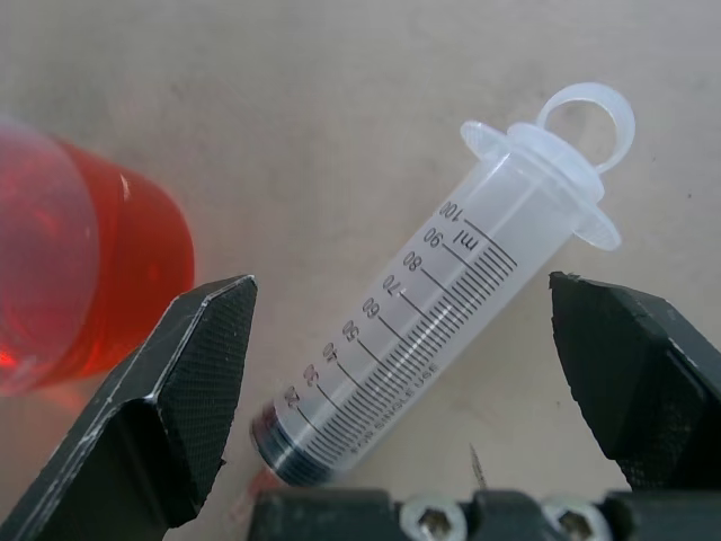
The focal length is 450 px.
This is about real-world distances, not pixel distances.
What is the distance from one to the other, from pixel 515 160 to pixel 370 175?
5.2cm

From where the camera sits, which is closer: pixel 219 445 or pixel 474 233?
pixel 219 445

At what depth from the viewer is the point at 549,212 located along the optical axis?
0.382ft

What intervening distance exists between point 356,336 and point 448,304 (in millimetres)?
28

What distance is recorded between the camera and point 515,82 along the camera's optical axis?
147 millimetres

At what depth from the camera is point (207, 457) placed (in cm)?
7.1

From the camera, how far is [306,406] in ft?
0.435

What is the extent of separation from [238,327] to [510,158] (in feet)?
0.273

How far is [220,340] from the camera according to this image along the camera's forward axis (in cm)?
7.9

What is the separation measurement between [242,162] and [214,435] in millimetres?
116

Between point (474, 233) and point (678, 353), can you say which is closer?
point (678, 353)

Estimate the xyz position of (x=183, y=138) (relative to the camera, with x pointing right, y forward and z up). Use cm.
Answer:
(-6.7, 17.3, 5.2)

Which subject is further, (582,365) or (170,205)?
(170,205)

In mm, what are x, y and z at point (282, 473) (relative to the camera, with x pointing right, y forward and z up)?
(-22, 134, -61)

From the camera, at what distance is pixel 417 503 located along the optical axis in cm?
5.7

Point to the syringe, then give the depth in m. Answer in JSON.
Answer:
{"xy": [434, 321], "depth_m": 0.123}

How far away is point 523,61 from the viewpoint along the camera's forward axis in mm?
147

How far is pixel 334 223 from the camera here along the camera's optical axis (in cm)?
15.6
